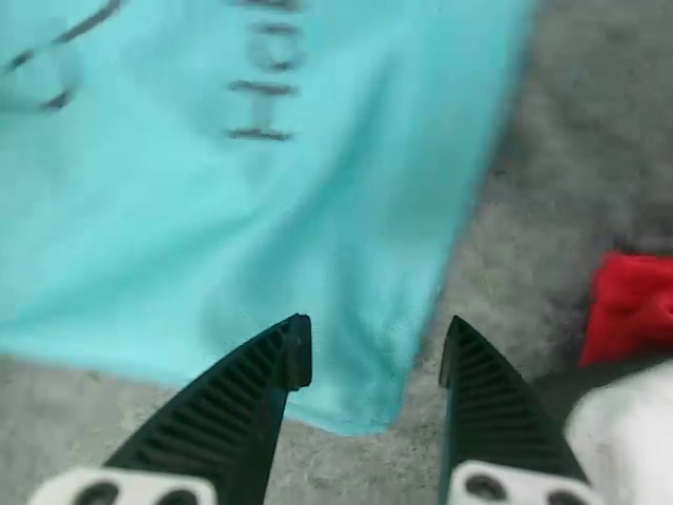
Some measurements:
What's the camera's distance to the red cloth at column 632, row 306 (centimeters)? A rough figure will do.
Roughly 15 centimeters.
Need depth of pixel column 451, row 33 from the camera. Measure in centimeters. A rough figure will do.
Looks like 14 centimeters.
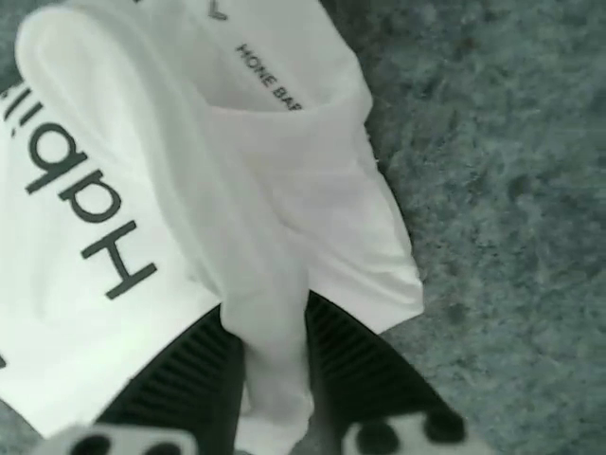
What's the camera's distance to the white shirt at column 285, row 190 (centimeters)? A rough figure will do.
Roughly 15 centimeters.
Need depth of pixel column 188, row 136 from the camera. Measure in centimeters. A rough figure will do.
Looks like 13 centimeters.
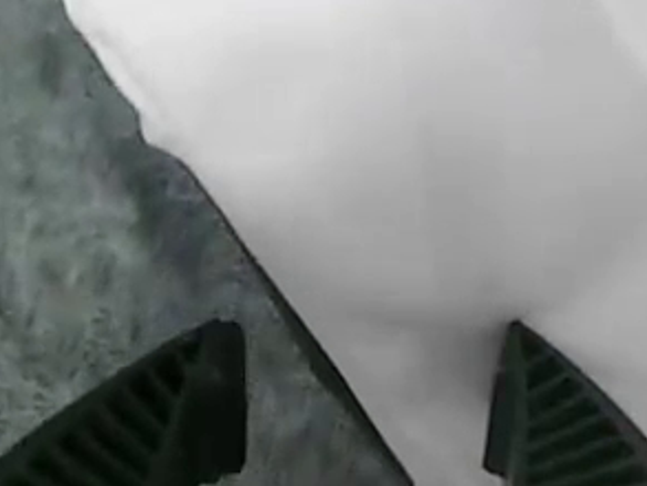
What's the camera's distance to pixel column 531, row 310 (centimeters)? A rough figure will do.
Roughly 14 centimeters.
Need depth of pixel column 38, row 328 from the camera. Measure in centimeters. A rough figure will do.
Looks like 17 centimeters.
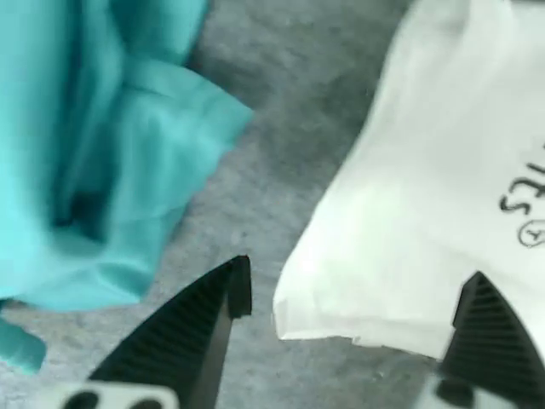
What's the camera's distance to pixel column 347, row 146 (centimeters)? A rough figure will do.
Roughly 14 centimeters.
Need depth of the white shirt at column 443, row 188 from the camera. Measure in centimeters. A rough figure will do.
Looks like 15 centimeters.
